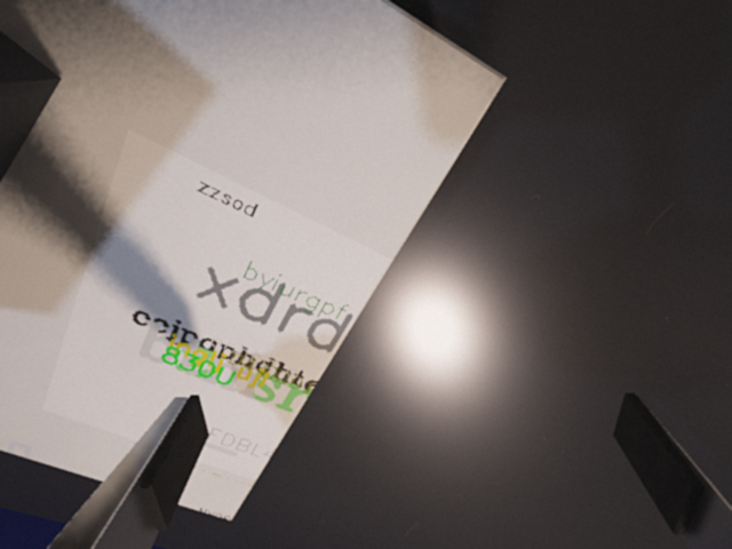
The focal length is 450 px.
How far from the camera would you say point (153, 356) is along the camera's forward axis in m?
0.121

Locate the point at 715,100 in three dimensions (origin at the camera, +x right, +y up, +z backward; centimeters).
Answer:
(13.0, 6.5, -16.5)

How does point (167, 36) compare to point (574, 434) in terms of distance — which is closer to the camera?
point (167, 36)

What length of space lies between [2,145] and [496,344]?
19.1 cm

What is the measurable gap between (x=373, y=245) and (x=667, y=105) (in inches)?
5.36

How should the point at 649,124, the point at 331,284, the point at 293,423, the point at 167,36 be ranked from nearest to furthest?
the point at 167,36 < the point at 331,284 < the point at 649,124 < the point at 293,423

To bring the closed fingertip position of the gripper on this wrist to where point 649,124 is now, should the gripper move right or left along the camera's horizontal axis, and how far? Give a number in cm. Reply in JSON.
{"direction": "right", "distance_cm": 9.7}

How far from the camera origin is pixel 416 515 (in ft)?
0.863

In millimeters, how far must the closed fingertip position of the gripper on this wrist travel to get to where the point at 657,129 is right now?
148

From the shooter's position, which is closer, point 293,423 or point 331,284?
point 331,284

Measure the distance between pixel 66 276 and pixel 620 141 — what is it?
189mm

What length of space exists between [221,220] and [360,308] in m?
0.041

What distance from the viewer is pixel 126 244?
0.107m

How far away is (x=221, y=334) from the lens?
4.67 inches

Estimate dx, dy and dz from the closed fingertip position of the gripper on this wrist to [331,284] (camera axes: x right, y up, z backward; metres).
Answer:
(-0.019, 0.030, -0.008)

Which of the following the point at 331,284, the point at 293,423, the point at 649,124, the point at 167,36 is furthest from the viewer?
the point at 293,423

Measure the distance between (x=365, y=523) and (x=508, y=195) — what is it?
20.8 cm

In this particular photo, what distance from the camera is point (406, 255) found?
189 millimetres

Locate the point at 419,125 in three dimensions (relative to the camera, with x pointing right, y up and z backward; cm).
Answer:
(1.2, 3.2, -9.7)

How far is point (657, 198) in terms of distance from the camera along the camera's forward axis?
181 mm

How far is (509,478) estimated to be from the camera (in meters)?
0.252

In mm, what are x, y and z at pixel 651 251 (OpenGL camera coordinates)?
(123, 10, -192)

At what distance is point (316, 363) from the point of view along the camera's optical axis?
4.87 inches

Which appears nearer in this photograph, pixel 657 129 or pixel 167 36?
pixel 167 36

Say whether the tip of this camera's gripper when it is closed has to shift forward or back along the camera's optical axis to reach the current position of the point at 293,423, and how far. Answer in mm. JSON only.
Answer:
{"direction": "forward", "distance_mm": 124}

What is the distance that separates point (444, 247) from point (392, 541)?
19.5 cm

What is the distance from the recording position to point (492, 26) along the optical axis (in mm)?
153
